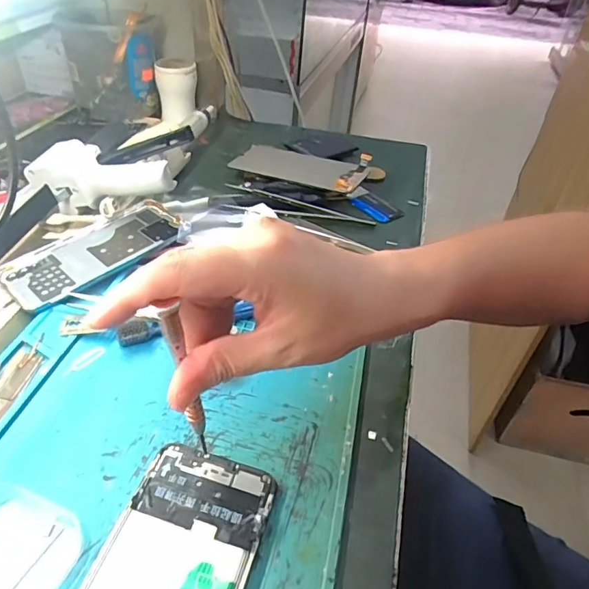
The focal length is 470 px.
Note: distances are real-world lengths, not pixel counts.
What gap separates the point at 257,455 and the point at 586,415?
40.18 inches

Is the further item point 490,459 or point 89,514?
point 490,459

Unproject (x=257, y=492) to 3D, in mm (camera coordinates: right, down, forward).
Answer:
(-20, 108, 257)

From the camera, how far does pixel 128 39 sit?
558 mm

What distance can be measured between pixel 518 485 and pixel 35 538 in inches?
46.07

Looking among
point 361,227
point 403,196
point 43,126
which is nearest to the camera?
point 361,227

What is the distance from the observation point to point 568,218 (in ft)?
1.097

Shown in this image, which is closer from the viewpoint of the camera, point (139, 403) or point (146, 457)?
point (146, 457)

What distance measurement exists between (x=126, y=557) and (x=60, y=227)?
325 mm

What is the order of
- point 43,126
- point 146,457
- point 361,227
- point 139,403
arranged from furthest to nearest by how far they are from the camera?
point 43,126, point 361,227, point 139,403, point 146,457

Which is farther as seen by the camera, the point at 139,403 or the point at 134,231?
the point at 134,231

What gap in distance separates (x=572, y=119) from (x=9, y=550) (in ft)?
4.150

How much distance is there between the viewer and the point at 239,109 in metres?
0.666

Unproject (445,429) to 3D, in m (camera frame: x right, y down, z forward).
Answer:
(0.366, 0.329, 1.169)

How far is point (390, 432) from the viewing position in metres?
0.301

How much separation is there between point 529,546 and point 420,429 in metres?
0.705

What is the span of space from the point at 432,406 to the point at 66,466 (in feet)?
3.377

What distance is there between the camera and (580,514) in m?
1.116

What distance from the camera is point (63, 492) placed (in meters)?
0.254

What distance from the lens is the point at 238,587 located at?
223mm

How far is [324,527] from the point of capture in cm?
25.3

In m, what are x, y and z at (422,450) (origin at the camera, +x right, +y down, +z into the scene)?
(0.157, 0.192, 0.590)

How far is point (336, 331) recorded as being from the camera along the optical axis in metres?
0.224
